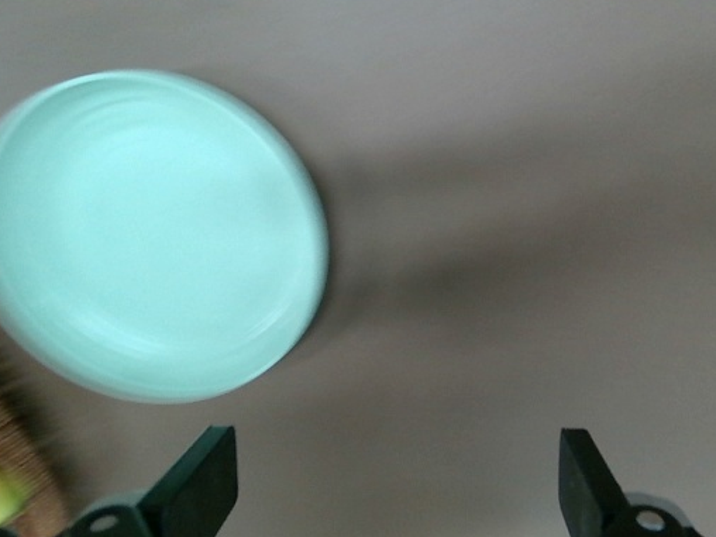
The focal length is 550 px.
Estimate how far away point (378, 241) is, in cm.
34.2
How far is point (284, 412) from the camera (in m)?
0.375
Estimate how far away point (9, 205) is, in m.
0.316
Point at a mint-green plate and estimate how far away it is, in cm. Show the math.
Position in the image: (152, 226)
Edges: (153, 72), (153, 400)
Span in pixels = 400 - 72 = 328 px
Real span ≈ 20.1 cm
Distance = focal length * real span / span in pixels = 550 * 20.1 / 328 = 33.7 cm
